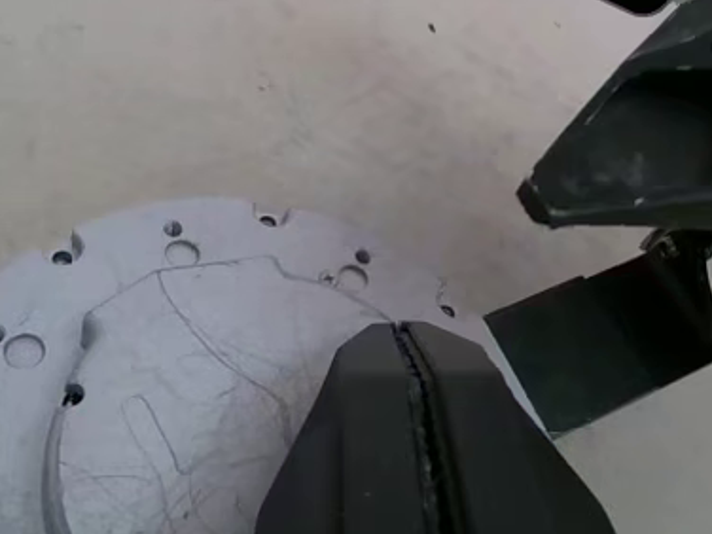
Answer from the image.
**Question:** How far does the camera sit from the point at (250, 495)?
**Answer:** 0.089 m

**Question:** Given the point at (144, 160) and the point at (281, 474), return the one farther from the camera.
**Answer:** the point at (144, 160)

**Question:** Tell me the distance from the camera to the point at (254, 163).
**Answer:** 0.182 m

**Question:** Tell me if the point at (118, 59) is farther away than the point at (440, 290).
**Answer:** yep

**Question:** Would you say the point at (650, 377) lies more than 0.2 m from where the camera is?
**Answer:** nope

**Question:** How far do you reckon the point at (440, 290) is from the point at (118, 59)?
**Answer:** 0.108 m

